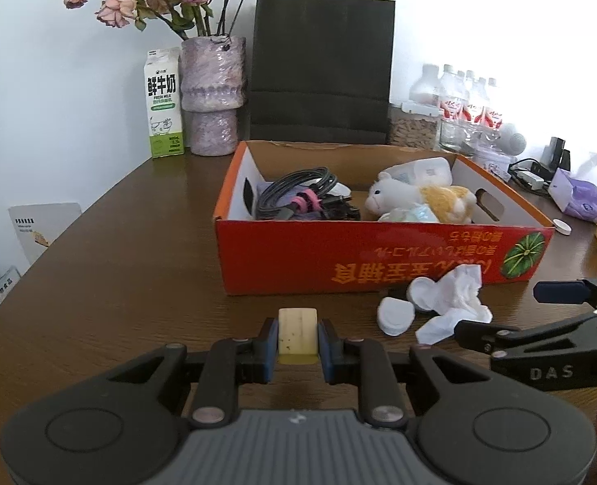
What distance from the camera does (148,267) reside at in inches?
10.87

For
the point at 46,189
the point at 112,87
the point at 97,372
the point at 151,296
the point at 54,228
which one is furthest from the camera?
the point at 54,228

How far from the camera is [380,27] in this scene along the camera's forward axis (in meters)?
0.429

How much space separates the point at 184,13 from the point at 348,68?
1.047 feet

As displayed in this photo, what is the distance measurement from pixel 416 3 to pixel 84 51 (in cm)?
80.3

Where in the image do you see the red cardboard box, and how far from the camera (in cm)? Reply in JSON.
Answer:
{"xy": [384, 259], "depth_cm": 23.2}

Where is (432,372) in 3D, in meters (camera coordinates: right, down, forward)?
(0.037, 0.036, 0.073)

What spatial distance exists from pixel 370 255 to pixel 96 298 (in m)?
0.245

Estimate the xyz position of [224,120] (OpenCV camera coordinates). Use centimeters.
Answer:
(-14.2, -23.8, 54.8)

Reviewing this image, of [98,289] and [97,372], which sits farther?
[98,289]

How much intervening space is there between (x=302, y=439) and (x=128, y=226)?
1.205 feet

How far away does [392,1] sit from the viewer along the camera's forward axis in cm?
39.4

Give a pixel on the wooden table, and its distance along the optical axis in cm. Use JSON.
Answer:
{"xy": [118, 263], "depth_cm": 27.9}

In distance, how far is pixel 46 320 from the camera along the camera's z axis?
202mm

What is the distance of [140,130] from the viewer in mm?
648

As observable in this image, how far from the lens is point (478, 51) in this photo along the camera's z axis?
515 mm

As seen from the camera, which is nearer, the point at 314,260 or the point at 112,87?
the point at 314,260

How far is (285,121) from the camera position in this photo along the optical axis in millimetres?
540

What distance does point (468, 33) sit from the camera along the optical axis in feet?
1.626

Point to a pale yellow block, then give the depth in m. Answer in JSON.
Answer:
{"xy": [298, 330], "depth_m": 0.130}
